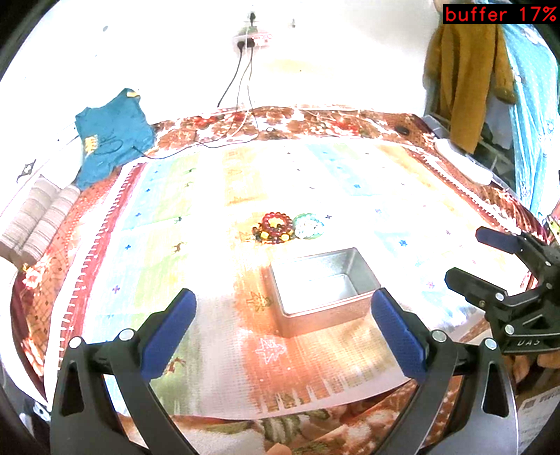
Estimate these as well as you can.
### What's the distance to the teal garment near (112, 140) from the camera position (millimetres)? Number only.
656

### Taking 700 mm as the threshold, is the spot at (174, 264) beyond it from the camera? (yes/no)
No.

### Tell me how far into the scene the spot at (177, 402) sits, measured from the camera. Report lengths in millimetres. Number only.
180

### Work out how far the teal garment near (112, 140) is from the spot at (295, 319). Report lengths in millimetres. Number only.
1002

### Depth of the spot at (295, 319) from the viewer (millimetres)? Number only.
248

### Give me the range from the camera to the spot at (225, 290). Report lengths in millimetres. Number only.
328

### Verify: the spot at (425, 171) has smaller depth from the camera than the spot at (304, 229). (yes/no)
No.

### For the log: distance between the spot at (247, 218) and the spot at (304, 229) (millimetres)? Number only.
128

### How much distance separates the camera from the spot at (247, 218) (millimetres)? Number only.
471

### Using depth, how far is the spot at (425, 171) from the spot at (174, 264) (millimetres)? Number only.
934

